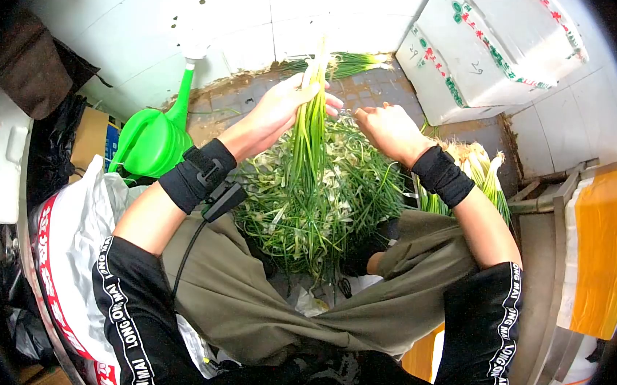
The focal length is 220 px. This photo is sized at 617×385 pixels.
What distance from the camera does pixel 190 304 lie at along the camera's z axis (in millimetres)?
252

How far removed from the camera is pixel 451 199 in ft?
0.89

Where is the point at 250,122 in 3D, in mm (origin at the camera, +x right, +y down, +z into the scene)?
(-72, -89, 263)

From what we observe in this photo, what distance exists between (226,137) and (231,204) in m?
0.09

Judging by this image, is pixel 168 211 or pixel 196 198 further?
pixel 196 198

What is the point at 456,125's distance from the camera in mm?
897

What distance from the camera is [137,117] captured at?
0.53 meters

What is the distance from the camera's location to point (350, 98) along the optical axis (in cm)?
86.2

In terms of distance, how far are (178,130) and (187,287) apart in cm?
58.8

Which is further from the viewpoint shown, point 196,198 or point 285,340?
point 285,340

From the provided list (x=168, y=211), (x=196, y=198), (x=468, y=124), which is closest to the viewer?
(x=168, y=211)

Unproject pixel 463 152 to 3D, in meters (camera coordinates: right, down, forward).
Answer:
(0.524, -0.138, 0.610)

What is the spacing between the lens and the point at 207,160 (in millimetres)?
244

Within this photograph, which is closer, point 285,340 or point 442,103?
point 285,340

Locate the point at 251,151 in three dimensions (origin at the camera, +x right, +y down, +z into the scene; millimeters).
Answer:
(-76, -55, 286)

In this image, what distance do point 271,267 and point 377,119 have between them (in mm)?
613

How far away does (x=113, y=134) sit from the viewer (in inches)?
21.60

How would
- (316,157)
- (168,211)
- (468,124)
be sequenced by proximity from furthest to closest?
1. (468,124)
2. (316,157)
3. (168,211)

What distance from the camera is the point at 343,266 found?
76.3 cm

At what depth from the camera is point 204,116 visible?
2.629ft

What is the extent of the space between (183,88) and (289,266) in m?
0.71

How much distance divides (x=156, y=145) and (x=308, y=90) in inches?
20.28

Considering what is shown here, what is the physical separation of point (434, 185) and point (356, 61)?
2.494 ft
